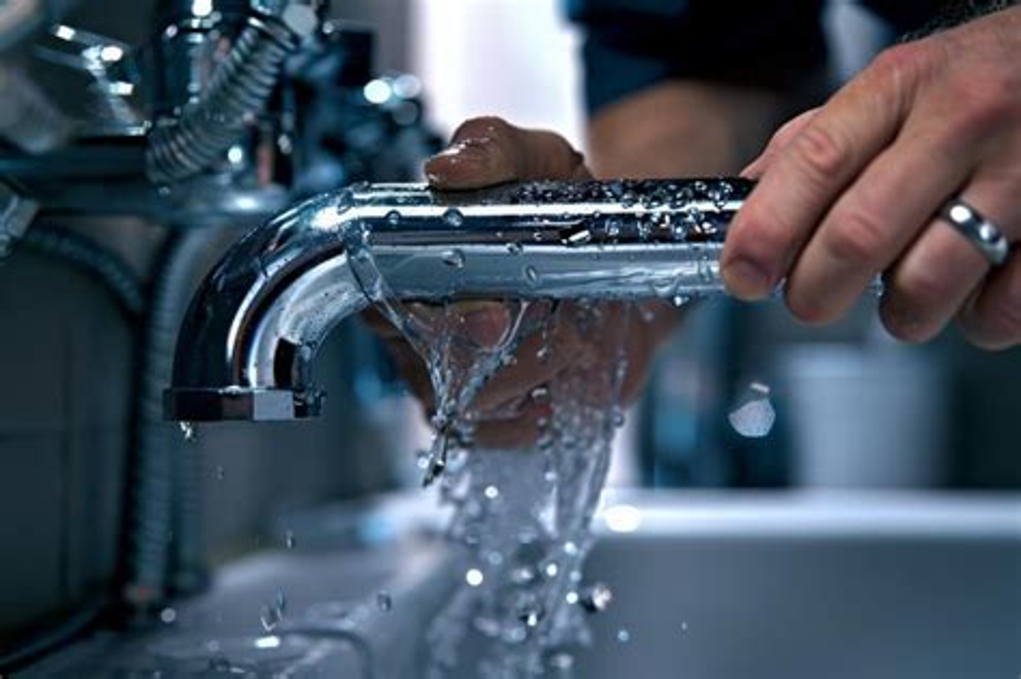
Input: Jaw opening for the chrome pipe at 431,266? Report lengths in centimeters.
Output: approx. 3.6 centimeters
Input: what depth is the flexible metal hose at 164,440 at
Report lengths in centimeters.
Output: approx. 88.1 centimeters
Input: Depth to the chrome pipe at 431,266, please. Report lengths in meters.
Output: approx. 0.648 meters
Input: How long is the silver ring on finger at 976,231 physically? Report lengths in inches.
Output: approx. 0.9 inches
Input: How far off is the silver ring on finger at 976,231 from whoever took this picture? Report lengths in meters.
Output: approx. 0.604 meters
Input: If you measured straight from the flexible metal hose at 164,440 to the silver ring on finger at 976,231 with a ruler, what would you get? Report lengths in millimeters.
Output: approx. 392 millimeters
